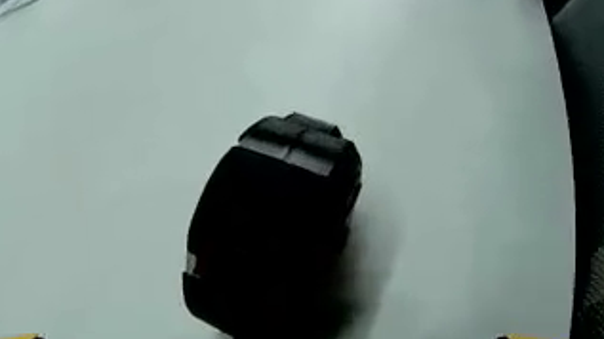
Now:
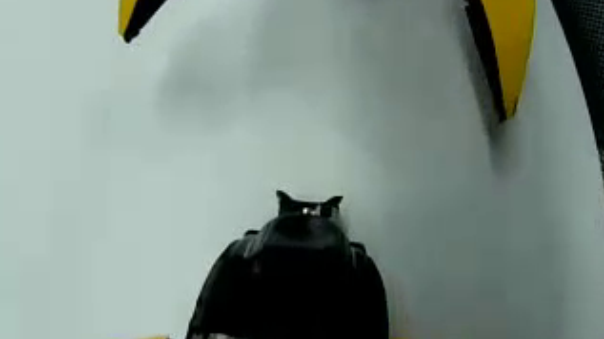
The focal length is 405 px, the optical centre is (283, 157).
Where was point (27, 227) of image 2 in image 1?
[117, 147]
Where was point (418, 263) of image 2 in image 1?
[406, 244]
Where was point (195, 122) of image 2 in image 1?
[268, 112]
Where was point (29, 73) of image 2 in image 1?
[149, 51]
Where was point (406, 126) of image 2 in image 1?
[422, 151]
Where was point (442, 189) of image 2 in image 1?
[439, 199]
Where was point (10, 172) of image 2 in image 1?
[115, 109]
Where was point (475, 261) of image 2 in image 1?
[453, 257]
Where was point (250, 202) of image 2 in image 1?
hidden
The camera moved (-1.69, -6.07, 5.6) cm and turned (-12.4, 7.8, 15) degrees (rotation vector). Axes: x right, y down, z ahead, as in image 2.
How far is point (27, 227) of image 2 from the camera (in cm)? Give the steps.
Match in image 1: (117, 147)
Lens distortion: too large to triangulate
Depth: about 17.4 cm
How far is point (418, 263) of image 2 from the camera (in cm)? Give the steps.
Match in image 1: (406, 244)
Lens distortion: too large to triangulate
Depth: about 16.6 cm
